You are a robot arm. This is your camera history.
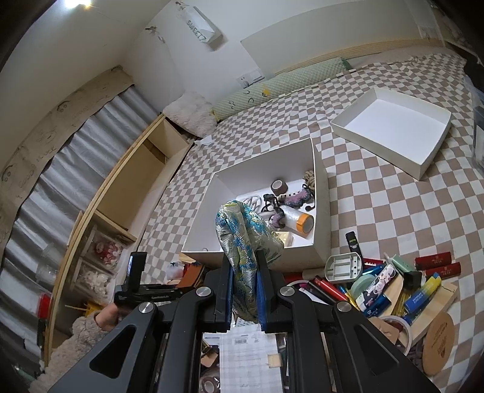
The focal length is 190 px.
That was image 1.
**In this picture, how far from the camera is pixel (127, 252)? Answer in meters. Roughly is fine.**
Pixel (127, 252) sits about 0.76 m away.

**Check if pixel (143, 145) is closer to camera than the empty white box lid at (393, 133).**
nope

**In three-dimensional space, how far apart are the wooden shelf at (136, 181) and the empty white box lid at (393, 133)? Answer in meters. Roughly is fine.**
Approximately 1.30 m.

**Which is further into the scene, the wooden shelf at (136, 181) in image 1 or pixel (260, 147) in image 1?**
The wooden shelf at (136, 181) in image 1, it's more distant.

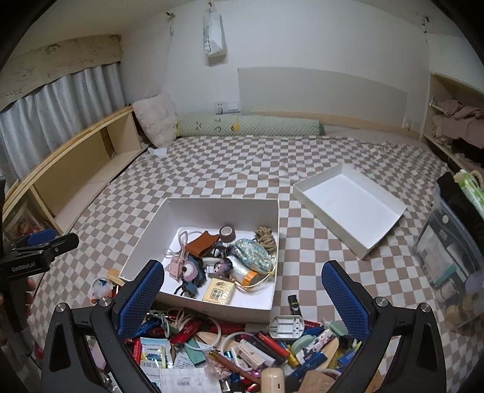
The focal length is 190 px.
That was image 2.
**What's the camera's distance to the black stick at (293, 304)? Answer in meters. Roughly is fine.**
It's 0.34 m away.

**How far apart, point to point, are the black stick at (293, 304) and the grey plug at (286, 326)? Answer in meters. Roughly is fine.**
About 0.06 m apart.

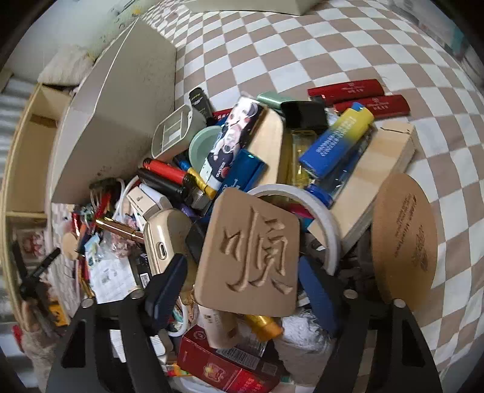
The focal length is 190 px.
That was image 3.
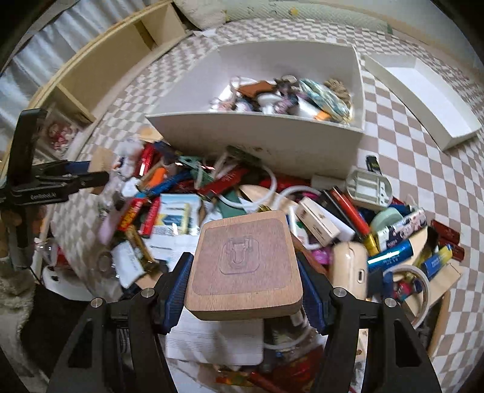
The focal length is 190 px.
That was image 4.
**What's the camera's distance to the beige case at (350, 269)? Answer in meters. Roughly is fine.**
Close to 0.14 m.

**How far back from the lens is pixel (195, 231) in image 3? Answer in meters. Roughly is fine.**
Depth: 0.14 m.

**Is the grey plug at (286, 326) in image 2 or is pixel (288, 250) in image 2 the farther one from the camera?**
Pixel (288, 250) in image 2, I'd say.

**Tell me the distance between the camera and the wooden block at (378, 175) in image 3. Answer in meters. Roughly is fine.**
The camera is 0.10 m from the wooden block at (378, 175) in image 3.

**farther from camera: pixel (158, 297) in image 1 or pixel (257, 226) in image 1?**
Pixel (158, 297) in image 1 is the more distant one.

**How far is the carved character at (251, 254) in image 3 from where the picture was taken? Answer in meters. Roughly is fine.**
About 0.11 m from the camera.

